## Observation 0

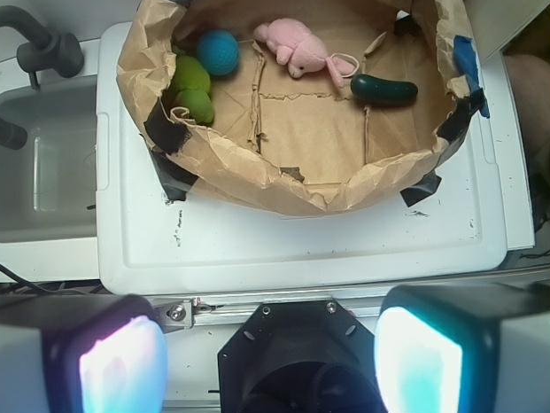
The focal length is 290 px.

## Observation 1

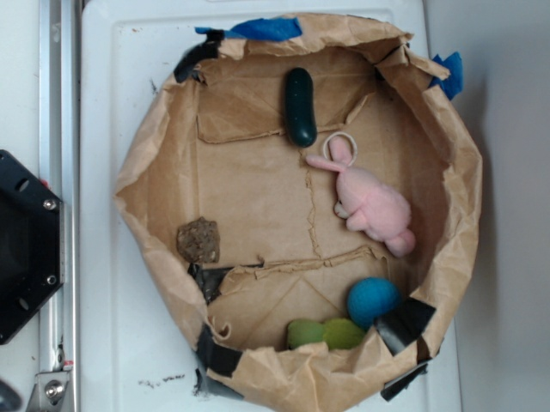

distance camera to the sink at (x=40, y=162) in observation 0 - 35.3 cm
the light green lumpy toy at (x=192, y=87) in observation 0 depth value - 26.6 cm
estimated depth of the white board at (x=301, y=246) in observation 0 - 28.4 cm
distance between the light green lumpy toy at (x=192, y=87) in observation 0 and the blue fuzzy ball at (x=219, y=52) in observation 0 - 4.2 cm
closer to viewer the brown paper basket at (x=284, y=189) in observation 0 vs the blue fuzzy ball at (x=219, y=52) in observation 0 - the brown paper basket
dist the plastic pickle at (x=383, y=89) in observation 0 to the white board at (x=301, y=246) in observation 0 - 16.5 cm
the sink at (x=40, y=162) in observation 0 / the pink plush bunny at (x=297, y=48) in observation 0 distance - 35.1 cm
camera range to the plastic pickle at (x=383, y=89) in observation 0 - 27.3 cm
